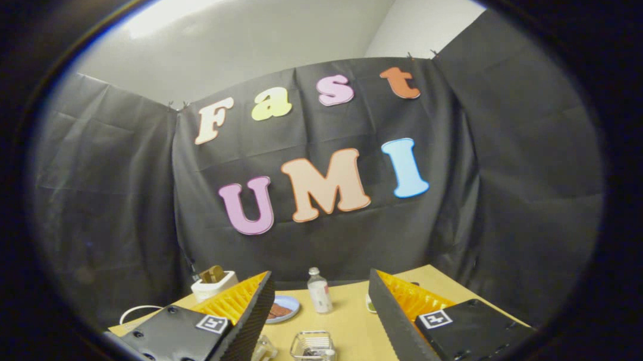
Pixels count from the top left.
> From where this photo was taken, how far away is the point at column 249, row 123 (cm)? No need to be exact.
It's about 100 centimeters away.
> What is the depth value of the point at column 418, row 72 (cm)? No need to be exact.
Its depth is about 91 centimeters.
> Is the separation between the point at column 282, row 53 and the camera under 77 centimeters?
No.
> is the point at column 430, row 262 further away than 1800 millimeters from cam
No.
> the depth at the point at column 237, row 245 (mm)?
It's roughly 886 millimeters from the lens.
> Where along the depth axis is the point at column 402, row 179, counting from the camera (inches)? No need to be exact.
That's 32 inches.
